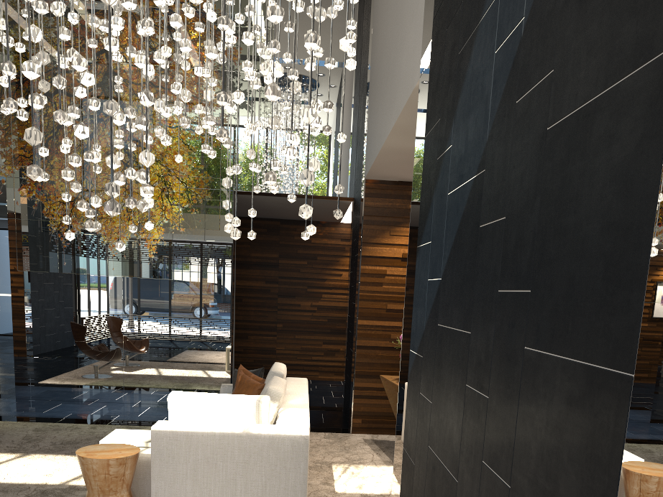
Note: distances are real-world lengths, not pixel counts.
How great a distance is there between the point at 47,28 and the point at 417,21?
4.95 metres

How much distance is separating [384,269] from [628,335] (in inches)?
228

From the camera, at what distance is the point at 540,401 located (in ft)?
4.94

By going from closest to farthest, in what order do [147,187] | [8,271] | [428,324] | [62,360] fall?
[147,187] → [428,324] → [62,360] → [8,271]

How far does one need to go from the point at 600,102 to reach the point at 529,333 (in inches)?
22.3

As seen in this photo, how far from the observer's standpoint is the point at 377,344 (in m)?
6.87

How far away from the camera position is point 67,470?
16.2ft

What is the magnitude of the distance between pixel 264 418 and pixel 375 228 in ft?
10.8

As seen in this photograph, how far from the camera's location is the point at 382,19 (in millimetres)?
6093

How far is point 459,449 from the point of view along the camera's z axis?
7.18ft

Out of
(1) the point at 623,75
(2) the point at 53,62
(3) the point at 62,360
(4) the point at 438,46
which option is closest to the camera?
(1) the point at 623,75

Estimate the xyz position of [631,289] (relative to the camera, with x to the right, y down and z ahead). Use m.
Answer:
(0.55, 0.07, 1.16)

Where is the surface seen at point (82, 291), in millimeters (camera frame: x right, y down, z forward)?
(-3208, 557, 8130)

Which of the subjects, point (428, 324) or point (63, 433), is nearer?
point (428, 324)

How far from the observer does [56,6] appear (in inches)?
69.8

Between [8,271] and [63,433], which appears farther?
[8,271]

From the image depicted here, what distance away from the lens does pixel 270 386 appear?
15.4 ft

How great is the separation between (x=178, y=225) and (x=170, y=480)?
3.95m

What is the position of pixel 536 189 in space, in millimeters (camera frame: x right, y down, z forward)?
(542, -150, 1719)

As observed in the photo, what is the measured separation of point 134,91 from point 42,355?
138 inches

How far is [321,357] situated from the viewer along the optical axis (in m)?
11.1

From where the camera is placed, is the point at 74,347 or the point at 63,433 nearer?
the point at 63,433

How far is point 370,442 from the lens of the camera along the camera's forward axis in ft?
21.2
